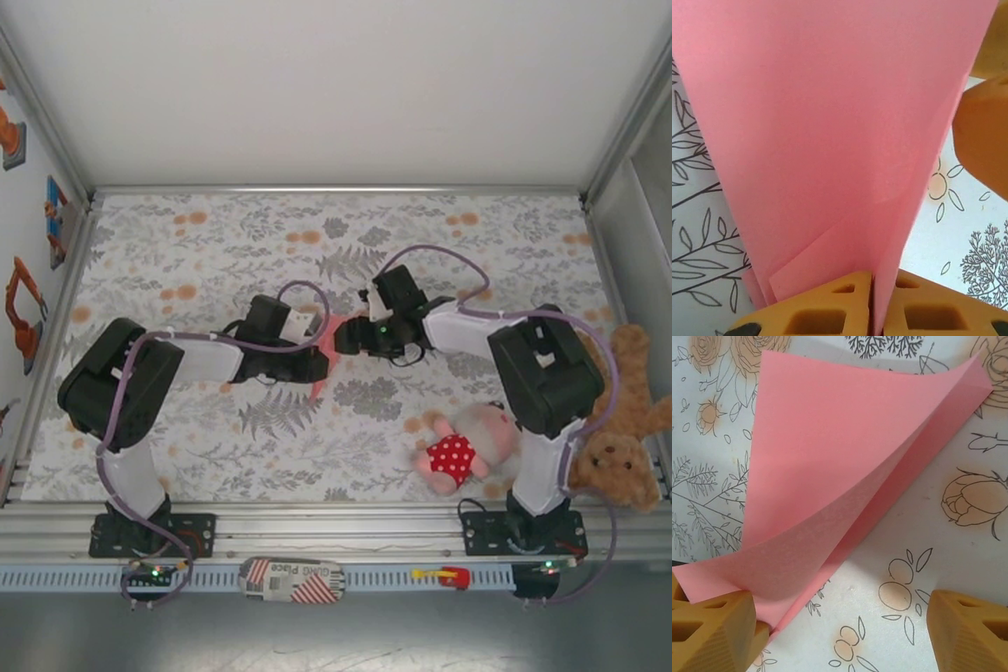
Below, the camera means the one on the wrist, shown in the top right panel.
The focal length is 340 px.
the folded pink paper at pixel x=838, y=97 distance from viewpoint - 85 millimetres
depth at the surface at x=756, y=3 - 76 millimetres
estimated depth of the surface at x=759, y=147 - 79 millimetres
